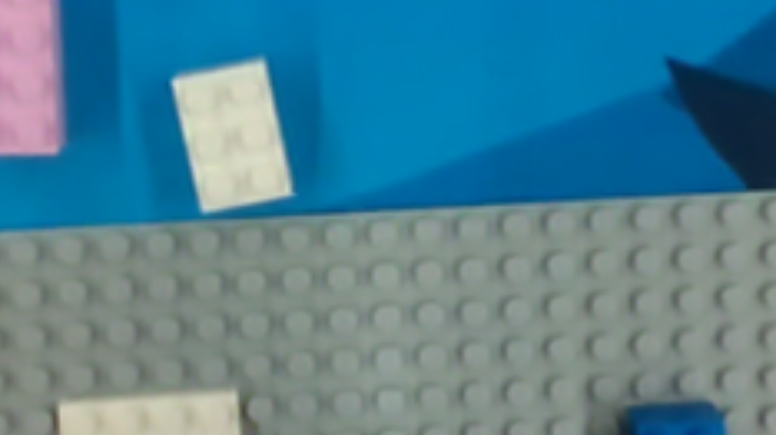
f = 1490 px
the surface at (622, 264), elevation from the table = 0.000m
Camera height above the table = 0.263m
